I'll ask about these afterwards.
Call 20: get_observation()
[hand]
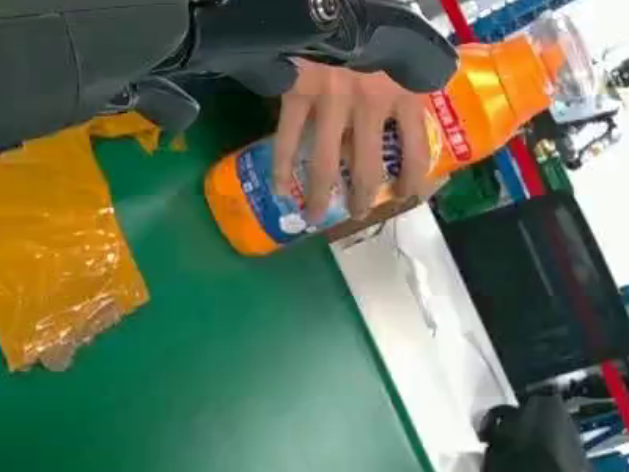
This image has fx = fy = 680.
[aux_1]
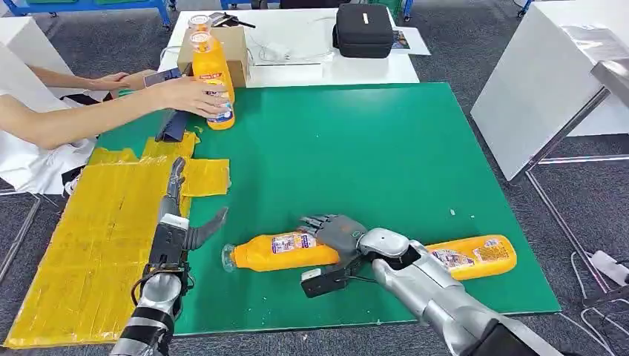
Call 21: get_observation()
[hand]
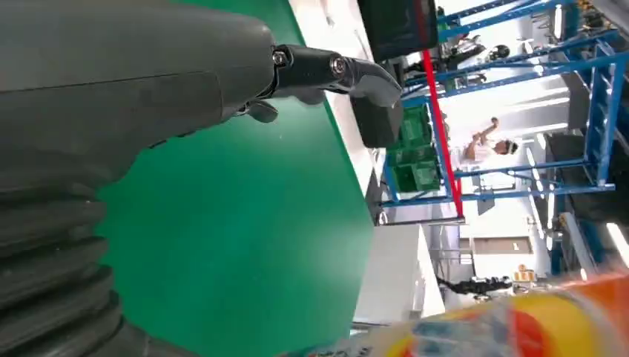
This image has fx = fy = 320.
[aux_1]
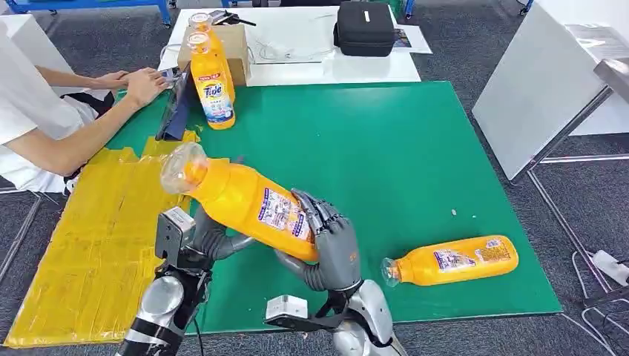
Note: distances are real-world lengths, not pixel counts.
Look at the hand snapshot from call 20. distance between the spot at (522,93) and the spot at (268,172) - 21 centimeters.
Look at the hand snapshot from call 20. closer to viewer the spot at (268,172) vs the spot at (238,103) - The spot at (268,172).
